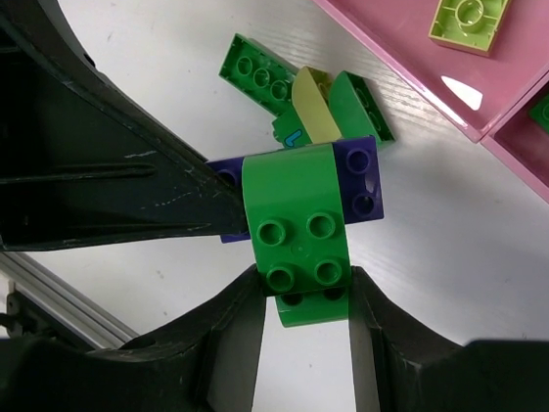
<question>On a mirror-reversed display of this view, which side of the lime brick @ (471, 19) would the green arched brick @ (294, 223) show up on, right or left?
A: right
B: left</question>
<answer>A: right</answer>
<question>Seen from the camera, in which direction would pushing the lime brick @ (471, 19) sideways never bring it nearer to the green arched brick @ (294, 223): left or right?
A: left
B: right</question>
<answer>B: right</answer>
<question>If I push the pink bin @ (411, 19) from its left side, will it move away from the centre or toward the centre of the photo?
A: away from the centre
B: toward the centre</question>
<answer>A: away from the centre</answer>
<question>Scanning the photo from its left edge to its right, does the centre come after or before the pink bin @ (411, 19)?
A: before
B: after</question>
<answer>A: before</answer>
